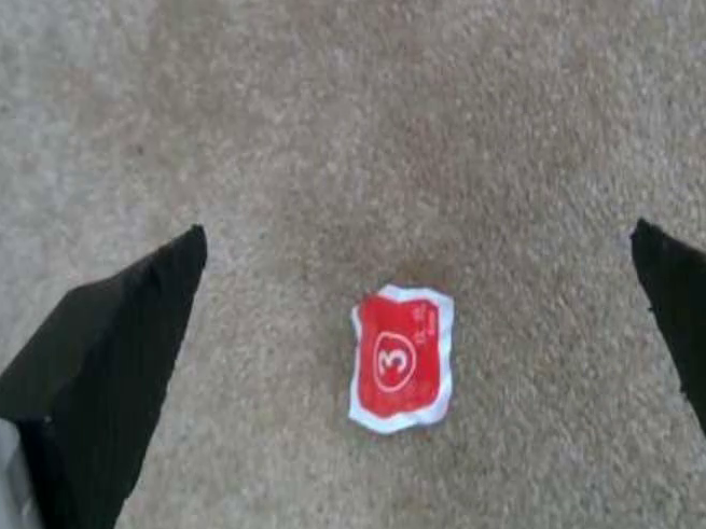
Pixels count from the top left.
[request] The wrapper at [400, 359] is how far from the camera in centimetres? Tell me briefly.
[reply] Close to 21.6 centimeters.
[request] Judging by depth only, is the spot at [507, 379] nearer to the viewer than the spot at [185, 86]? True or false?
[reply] true
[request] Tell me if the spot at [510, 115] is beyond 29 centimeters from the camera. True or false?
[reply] false
